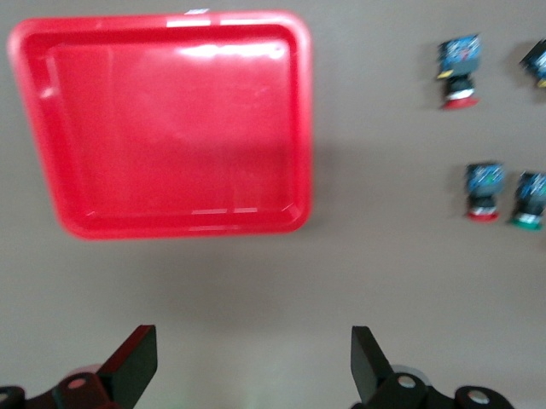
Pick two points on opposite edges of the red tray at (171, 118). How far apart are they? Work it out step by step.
Physical size ~ 32.9 cm
Opposite edges: (33, 130), (310, 120)
Size in the image = sqrt((310 - 33)**2 + (130 - 120)**2) = 277 px
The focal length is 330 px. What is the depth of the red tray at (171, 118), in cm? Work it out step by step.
Distance from the camera = focal length * physical size / size in the image = 330 * 32.9 / 277 = 39.2 cm
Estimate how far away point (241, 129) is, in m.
0.422
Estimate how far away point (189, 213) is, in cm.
45.9
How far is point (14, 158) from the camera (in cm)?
42.9
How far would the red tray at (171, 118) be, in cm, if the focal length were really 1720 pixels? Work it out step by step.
Distance from the camera = focal length * physical size / size in the image = 1720 * 32.9 / 277 = 204.3 cm
